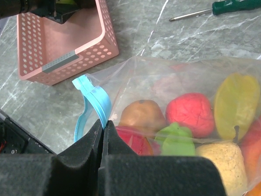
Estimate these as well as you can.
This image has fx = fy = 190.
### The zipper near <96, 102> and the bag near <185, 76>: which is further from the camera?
The bag.

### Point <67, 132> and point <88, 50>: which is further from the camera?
Point <67, 132>.

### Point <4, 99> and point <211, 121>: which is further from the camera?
Point <4, 99>.

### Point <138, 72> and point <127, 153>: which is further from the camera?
Point <138, 72>.

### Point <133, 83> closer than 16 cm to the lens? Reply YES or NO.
NO.

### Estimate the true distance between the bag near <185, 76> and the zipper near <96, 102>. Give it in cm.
Around 22.5 cm.

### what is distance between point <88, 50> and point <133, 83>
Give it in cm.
Around 10.1 cm.

